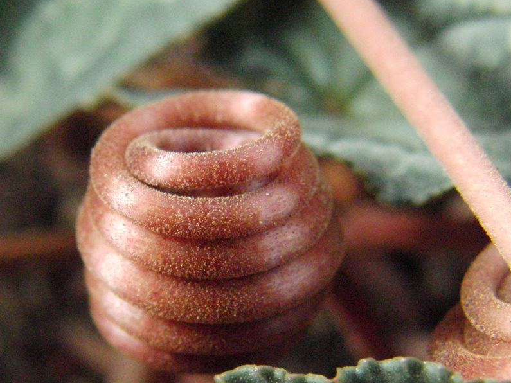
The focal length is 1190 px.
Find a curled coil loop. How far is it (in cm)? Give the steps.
Position in the image: (206, 232)
Edge pixels: (193, 371), (218, 90)
Span in pixels = √((218 − 193)² + (371 − 90)²) = 282 px
True span ≈ 1.2 cm
Distance from the camera = focal length × true span ÷ span in pixels = 1190 × 1.2 ÷ 282 = 5.1 cm
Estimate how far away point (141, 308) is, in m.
0.053
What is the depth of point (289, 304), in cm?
5.3
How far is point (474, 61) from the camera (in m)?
0.068
